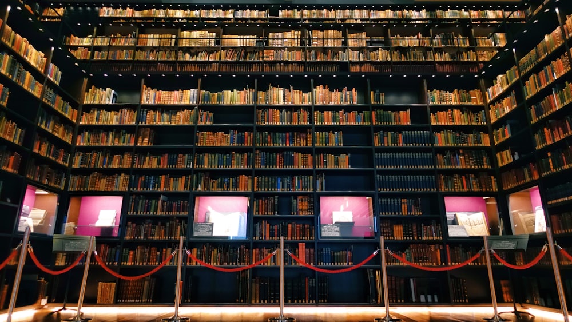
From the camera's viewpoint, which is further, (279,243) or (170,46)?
(170,46)

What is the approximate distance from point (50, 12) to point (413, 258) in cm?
803

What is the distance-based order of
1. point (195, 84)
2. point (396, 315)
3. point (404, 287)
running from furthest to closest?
point (195, 84) > point (404, 287) > point (396, 315)

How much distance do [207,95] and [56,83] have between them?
223 centimetres

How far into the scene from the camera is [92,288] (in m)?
4.91

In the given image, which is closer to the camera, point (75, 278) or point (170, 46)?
point (75, 278)

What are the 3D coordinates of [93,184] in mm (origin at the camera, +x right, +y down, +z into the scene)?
(-3066, 374, 5164)

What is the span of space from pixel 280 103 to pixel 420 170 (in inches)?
99.4

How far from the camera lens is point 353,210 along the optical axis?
510cm

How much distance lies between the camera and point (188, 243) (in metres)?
4.95

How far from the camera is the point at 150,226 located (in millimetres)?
4953

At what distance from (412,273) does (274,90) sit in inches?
146

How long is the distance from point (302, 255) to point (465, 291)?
2431 millimetres

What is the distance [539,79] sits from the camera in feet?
14.3

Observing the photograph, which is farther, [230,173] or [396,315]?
[230,173]

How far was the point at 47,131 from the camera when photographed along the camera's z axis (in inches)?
185

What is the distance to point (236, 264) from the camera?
15.6 ft

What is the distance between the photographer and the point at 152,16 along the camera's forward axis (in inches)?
248

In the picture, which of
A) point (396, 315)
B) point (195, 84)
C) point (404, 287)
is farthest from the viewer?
point (195, 84)

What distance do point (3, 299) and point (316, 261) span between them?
3892 millimetres

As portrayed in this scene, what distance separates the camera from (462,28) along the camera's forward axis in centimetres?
632

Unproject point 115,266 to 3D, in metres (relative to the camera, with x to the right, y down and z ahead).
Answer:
(-2.49, 1.55, 4.75)

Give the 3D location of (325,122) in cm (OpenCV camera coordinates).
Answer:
(66, -65, 541)
